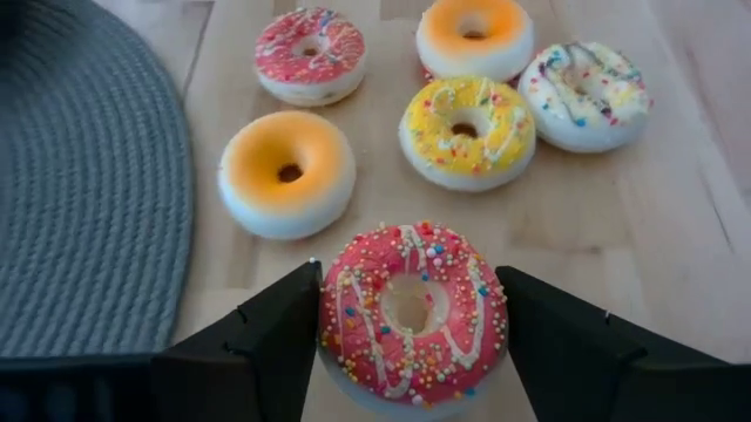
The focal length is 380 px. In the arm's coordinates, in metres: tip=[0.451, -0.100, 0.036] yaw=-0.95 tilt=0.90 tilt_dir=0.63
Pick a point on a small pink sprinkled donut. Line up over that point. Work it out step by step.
Small pink sprinkled donut: at (311, 42)
Where the gripper would land: (414, 280)
Offset right in the picture ≈ -0.039 m
Offset up in the picture ≈ 0.103 m
Picture right, in the arm's axes = (cos(yaw), sin(yaw)) = (cos(-0.95), sin(-0.95)) = (0.582, -0.813)
Picture up, in the arm's axes = (-sin(yaw), cos(yaw)) = (0.813, 0.582)
Move = offset right × picture right + offset up × picture up = -0.039 × (0.582, -0.813) + 0.103 × (0.813, 0.582) = (0.061, 0.092) m
Goal = tip + move = (0.451, -0.100) + (0.061, 0.092) = (0.512, -0.008) m
Distance to move = √(0.061² + 0.092²) = 0.110 m
Lined up before the move (within 0.02 m)? 0.110 ≥ 0.02, so no
